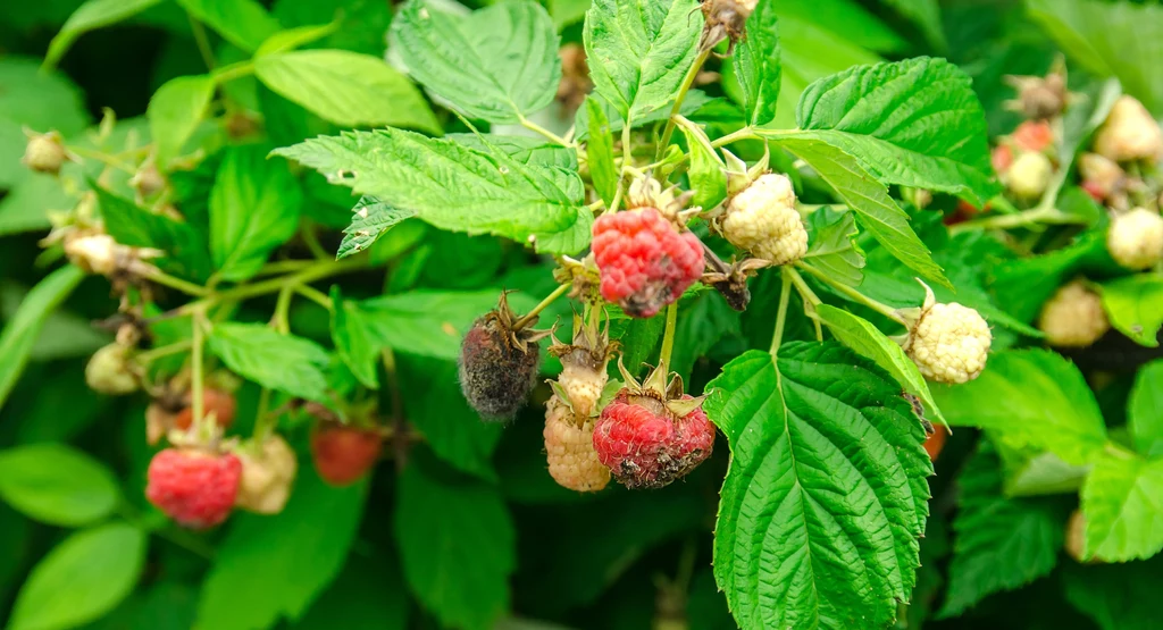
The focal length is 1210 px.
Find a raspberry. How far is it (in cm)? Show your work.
Location: (499, 362)
Endpoints: (490, 420), (503, 294)
Apparent size = sqrt((503 - 490)**2 + (420 - 294)**2) = 127 px
True size ~ 2.0 cm
Distance from the camera = focal length * true size / apparent size = 1210 * 2.0 / 127 = 19.1 cm
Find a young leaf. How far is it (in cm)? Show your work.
Location: (446, 183)
Endpoints: (275, 150), (577, 212)
Apparent size = sqrt((577 - 275)**2 + (212 - 150)**2) = 308 px
True size ~ 4.3 cm
Distance from the camera = focal length * true size / apparent size = 1210 * 4.3 / 308 = 16.9 cm
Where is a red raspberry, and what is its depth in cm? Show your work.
Location: (650, 441)
Endpoints: (593, 435), (713, 445)
Apparent size = sqrt((713 - 593)**2 + (445 - 435)**2) = 120 px
True size ~ 1.8 cm
Distance from the camera = focal length * true size / apparent size = 1210 * 1.8 / 120 = 18.1 cm
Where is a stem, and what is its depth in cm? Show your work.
Location: (679, 101)
Endpoints: (655, 160), (704, 50)
Apparent size = sqrt((704 - 655)**2 + (160 - 50)**2) = 120 px
True size ~ 1.9 cm
Distance from the camera = focal length * true size / apparent size = 1210 * 1.9 / 120 = 19.2 cm
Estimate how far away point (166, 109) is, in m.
0.264
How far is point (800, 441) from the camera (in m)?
0.198
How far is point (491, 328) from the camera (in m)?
0.194
